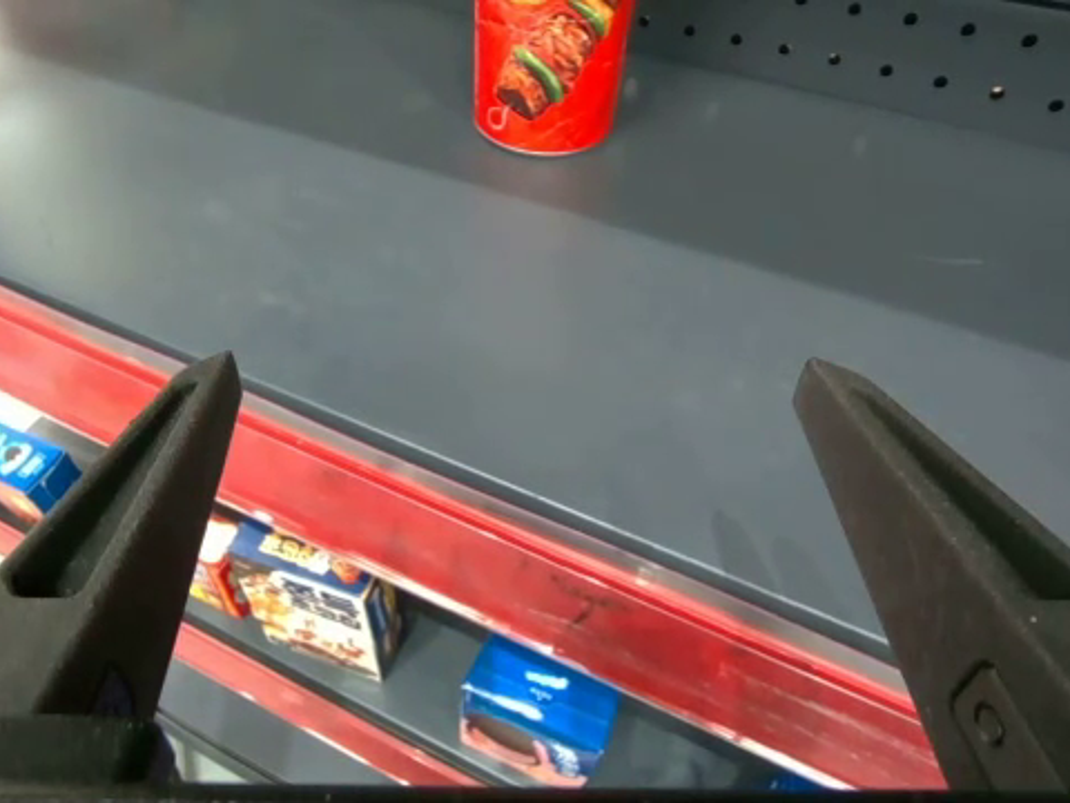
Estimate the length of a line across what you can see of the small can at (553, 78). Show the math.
Physical size: about 6.1 cm
Edge pixels: (475, 78), (620, 78)
Size in pixels = 620 - 475 = 145 px
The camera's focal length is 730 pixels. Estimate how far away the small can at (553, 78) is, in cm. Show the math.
Distance from the camera = focal length * physical size / size in pixels = 730 * 6.1 / 145 = 30.7 cm
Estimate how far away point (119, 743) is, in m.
0.06
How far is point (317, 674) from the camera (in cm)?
52.4
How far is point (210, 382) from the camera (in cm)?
11.2
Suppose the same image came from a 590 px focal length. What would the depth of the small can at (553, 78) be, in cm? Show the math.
Distance from the camera = focal length * physical size / size in pixels = 590 * 6.1 / 145 = 24.8 cm
